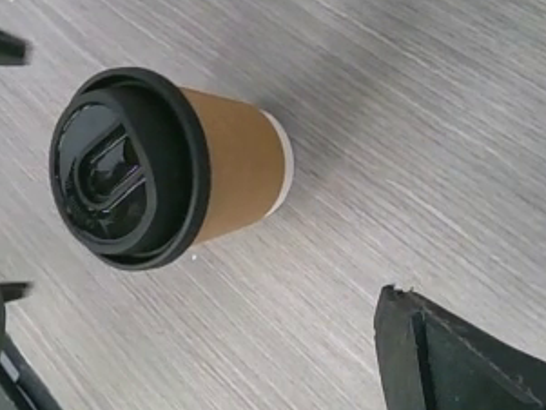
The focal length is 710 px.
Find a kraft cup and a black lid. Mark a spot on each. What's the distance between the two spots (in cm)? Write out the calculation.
Kraft cup: at (165, 165), depth ≈ 28.5 cm
Black lid: at (129, 151), depth ≈ 29.3 cm
Offset across the image ≈ 1.7 cm
Depth offset = 29.3 - 28.5 = 0.8 cm
Distance = √(offset across the image² + depth offset²) = √(1.7² + 0.8²) = 1.9 cm
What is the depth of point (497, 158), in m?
0.300
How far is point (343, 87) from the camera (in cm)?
34.3
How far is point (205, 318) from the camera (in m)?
0.413
